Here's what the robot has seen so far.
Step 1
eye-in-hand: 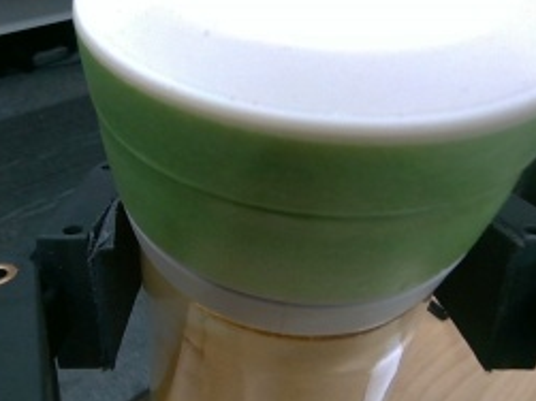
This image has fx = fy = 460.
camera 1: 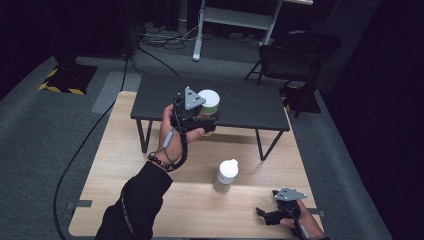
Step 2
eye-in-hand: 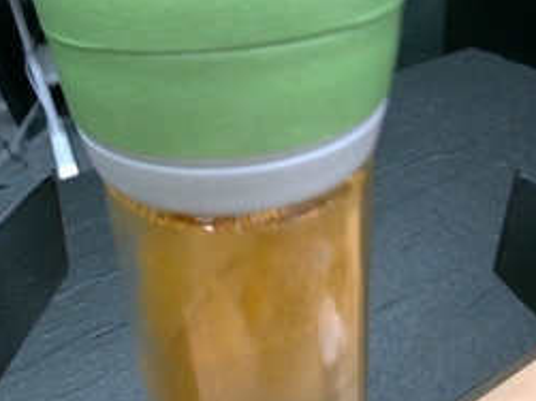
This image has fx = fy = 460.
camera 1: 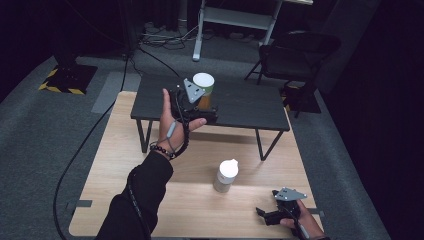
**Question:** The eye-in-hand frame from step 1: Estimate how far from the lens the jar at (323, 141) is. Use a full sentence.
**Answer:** Seen from the camera, the jar at (323, 141) lies at a depth of 5.0 cm.

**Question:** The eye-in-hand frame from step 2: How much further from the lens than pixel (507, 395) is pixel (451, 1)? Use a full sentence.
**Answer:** Compared with pixel (507, 395), pixel (451, 1) is farther from the lens by 69.3 cm.

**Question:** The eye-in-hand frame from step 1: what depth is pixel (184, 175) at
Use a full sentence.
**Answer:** The estimated depth of pixel (184, 175) from the camera is 5.7 cm.

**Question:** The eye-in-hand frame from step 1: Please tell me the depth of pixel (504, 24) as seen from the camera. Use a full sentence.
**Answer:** The camera sees pixel (504, 24) at a depth of 6.3 cm.

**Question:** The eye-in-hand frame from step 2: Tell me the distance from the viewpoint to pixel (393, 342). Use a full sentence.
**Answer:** Pixel (393, 342) appears at a camera distance of 37.2 cm.

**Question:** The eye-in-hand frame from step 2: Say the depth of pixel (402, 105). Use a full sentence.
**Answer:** Looking through the camera, pixel (402, 105) is about 65.8 cm away.

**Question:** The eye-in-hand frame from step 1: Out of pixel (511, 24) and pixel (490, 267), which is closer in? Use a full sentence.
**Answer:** Of the two, pixel (511, 24) and pixel (490, 267), the one nearest the camera is pixel (511, 24).

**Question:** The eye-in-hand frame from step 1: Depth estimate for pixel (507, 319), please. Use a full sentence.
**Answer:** Pixel (507, 319) lies at roughly 8.3 cm from the camera.

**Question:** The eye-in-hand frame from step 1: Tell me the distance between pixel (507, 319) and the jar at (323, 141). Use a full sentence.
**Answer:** Pixel (507, 319) and the jar at (323, 141) are 5.5 cm apart.

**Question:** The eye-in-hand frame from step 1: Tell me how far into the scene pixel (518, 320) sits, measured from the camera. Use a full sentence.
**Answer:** Pixel (518, 320) has a depth from the camera of 8.3 cm.

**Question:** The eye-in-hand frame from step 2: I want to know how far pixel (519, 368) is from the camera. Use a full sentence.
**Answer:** From the lens, pixel (519, 368) is about 35.6 cm away.

